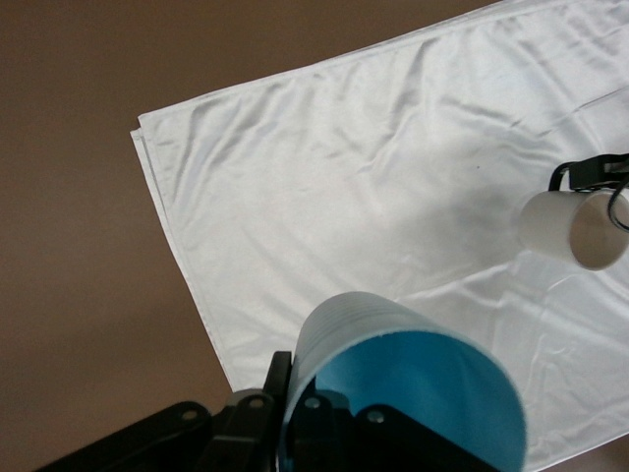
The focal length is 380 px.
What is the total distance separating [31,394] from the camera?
1.729ft

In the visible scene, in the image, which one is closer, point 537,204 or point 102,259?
point 537,204

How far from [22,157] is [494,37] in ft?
2.149

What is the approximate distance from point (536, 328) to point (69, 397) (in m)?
0.702

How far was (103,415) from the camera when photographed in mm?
541

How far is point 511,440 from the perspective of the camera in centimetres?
13.6

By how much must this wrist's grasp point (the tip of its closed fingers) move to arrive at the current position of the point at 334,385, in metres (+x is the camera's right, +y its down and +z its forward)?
(0.019, 0.012, 0.029)

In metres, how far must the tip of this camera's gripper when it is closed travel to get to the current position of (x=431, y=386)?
0.068

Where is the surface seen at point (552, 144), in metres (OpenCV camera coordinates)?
(0.346, -0.141, 0.555)

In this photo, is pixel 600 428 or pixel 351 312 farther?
pixel 600 428

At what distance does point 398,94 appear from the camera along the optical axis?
52.4 cm

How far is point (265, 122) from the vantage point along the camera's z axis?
510mm

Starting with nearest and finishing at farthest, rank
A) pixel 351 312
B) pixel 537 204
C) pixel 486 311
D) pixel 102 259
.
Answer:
pixel 351 312
pixel 537 204
pixel 102 259
pixel 486 311

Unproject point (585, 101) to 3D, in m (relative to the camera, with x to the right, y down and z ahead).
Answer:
(0.391, -0.202, 0.552)

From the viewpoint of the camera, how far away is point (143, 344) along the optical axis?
0.534m

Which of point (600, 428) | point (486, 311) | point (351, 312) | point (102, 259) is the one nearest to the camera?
point (351, 312)

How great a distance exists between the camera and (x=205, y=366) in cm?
54.7

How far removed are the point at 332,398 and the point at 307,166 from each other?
425mm

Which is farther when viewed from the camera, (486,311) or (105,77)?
(486,311)

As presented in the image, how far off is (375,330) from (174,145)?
0.460 m

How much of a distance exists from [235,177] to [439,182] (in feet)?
0.946

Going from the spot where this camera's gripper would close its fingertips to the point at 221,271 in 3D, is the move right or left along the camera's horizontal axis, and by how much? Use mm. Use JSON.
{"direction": "left", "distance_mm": 124}

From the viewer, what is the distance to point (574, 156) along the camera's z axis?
0.561 meters

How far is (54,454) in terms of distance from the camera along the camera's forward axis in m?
0.540

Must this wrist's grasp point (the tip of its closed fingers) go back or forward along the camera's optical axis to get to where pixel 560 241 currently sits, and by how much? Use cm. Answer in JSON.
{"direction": "forward", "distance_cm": 25.0}

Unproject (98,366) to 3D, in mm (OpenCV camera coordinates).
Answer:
(-308, 177, 532)

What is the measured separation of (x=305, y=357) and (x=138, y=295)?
0.458 metres
